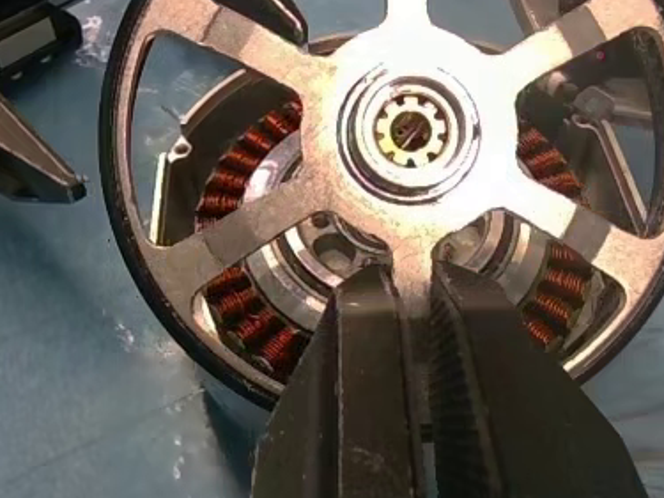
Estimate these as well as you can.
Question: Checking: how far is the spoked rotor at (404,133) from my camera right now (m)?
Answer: 0.097

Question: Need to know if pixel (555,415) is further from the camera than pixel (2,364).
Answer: nope

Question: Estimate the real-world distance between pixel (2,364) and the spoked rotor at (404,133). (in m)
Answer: 0.113

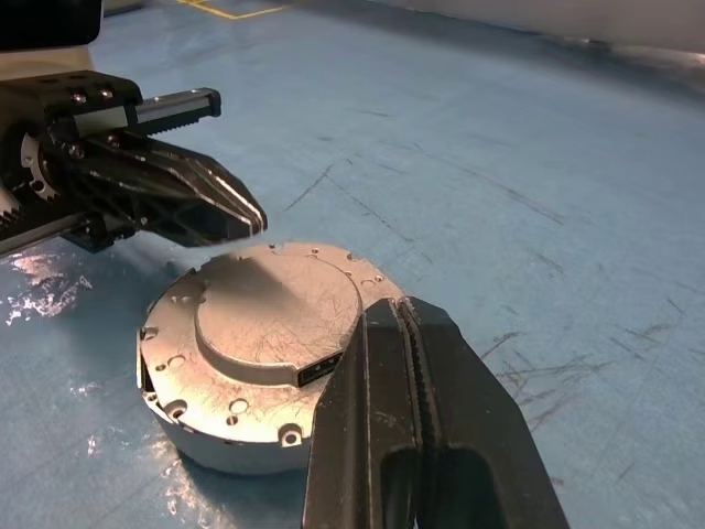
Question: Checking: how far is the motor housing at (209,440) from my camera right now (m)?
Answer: 0.127

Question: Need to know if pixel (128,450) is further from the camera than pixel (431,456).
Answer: yep

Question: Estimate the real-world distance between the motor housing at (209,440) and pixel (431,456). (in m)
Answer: 0.088

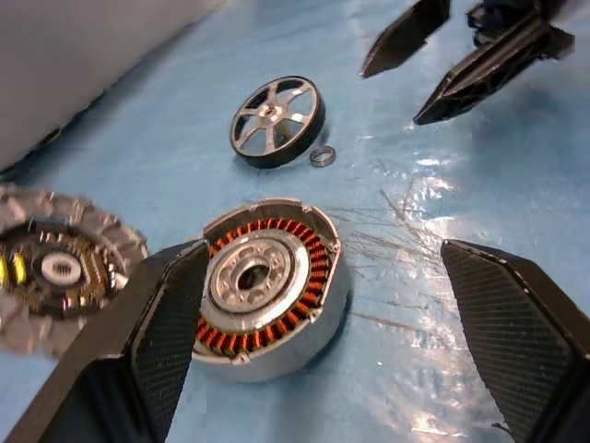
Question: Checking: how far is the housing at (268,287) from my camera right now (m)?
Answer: 0.168

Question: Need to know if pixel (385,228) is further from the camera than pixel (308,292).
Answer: yep

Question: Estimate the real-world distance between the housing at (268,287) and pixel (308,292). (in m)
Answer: 0.020

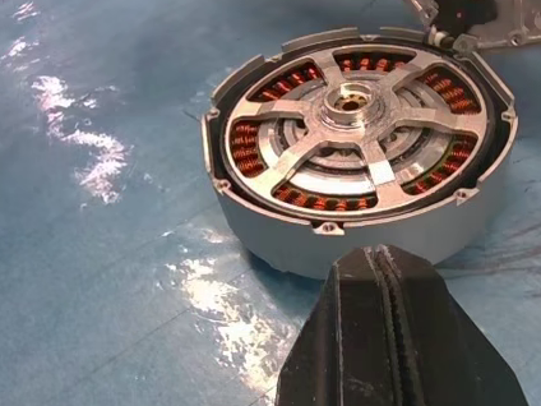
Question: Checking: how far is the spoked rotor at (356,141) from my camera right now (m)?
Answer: 0.150

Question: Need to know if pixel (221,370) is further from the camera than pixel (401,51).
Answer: nope

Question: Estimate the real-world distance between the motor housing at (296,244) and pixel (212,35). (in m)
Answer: 0.170

